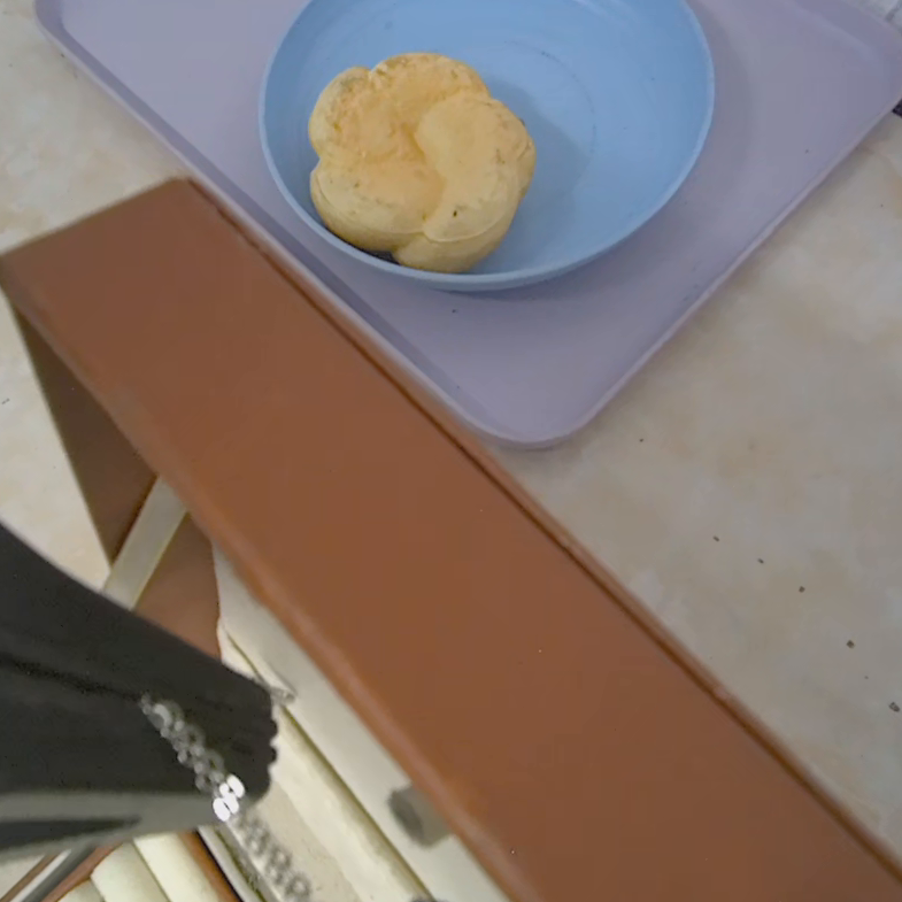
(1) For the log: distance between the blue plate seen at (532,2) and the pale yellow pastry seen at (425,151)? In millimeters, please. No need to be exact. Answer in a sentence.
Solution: The blue plate seen at (532,2) and the pale yellow pastry seen at (425,151) are 116 mm apart.
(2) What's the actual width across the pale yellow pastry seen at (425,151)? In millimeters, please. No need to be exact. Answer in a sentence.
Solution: The pale yellow pastry seen at (425,151) is roughly 96 mm across.
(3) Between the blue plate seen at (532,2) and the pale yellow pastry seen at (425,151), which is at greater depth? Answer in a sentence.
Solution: Comparing the blue plate seen at (532,2) with the pale yellow pastry seen at (425,151), the object at greater depth is the blue plate.
